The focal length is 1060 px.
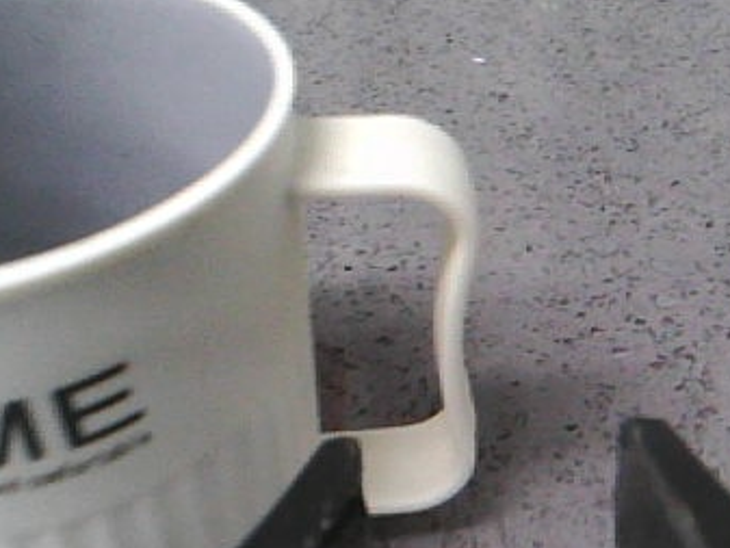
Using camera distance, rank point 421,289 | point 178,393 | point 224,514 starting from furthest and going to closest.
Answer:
1. point 421,289
2. point 224,514
3. point 178,393

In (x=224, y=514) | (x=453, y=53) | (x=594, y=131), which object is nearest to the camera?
(x=224, y=514)

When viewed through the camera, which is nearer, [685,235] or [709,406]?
[709,406]

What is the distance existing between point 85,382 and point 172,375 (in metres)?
0.011

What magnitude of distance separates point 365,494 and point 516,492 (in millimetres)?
115

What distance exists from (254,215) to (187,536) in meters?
0.049

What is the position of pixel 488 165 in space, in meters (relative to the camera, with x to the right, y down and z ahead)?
(0.034, -0.030, 0.293)

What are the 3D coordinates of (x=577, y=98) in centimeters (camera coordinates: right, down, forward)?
(6.4, -5.3, 31.7)

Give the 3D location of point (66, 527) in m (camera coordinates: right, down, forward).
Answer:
(-0.038, 0.032, 0.144)

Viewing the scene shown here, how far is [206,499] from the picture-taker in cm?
15.5

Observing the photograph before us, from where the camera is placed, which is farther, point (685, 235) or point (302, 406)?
point (685, 235)

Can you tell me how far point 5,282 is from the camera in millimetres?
118

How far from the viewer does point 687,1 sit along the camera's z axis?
1.188ft

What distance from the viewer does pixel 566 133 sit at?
30.3cm

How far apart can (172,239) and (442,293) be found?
0.170 feet

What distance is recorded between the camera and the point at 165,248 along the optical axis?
4.93 inches

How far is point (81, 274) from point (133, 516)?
0.042 meters

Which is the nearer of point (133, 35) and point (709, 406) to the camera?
point (133, 35)

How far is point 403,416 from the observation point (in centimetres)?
22.6

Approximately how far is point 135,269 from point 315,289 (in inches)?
5.31

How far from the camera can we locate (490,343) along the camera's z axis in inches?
9.48

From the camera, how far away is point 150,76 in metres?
0.178

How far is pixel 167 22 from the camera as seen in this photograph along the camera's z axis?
0.563ft
